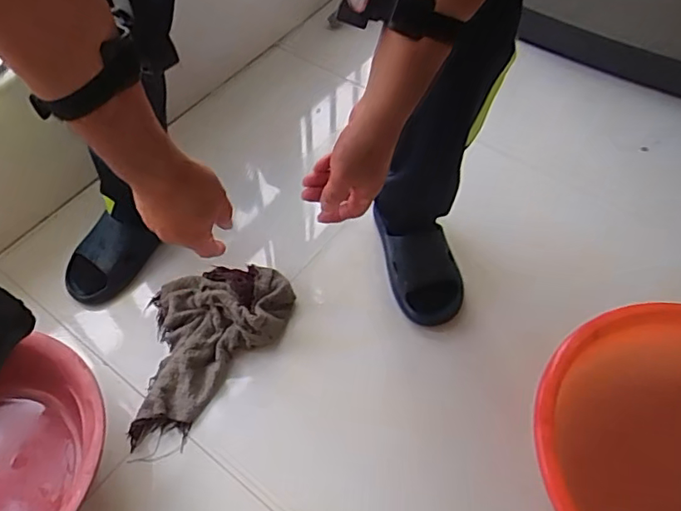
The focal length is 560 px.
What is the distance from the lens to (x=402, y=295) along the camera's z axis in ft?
3.057

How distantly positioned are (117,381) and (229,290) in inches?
8.67

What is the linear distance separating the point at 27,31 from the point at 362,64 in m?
1.565

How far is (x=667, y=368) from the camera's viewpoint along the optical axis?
112.1 centimetres

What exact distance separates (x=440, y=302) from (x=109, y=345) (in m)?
1.117

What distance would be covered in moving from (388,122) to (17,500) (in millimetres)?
763

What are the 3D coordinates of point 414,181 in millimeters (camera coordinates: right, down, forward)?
(125, -127, 959)

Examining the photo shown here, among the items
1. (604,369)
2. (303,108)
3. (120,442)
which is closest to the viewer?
(120,442)

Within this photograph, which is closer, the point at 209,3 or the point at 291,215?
the point at 209,3

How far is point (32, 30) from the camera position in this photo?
0.333 metres

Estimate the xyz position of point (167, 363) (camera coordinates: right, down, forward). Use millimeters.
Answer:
(-268, 167, 844)

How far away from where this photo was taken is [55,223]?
102.4cm

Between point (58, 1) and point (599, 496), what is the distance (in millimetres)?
1140

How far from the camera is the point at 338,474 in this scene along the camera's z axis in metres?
0.840

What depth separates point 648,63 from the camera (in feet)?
4.623

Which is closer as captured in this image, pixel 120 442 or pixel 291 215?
pixel 120 442

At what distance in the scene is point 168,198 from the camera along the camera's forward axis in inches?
19.31

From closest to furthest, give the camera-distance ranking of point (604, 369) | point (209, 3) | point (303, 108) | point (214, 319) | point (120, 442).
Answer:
1. point (120, 442)
2. point (214, 319)
3. point (209, 3)
4. point (604, 369)
5. point (303, 108)

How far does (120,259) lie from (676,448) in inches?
39.14

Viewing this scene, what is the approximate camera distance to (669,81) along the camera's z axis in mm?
1360

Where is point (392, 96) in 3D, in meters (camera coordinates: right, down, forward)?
(0.049, -0.150, 0.532)

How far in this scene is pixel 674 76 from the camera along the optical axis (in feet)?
4.462

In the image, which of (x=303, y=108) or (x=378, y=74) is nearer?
(x=378, y=74)
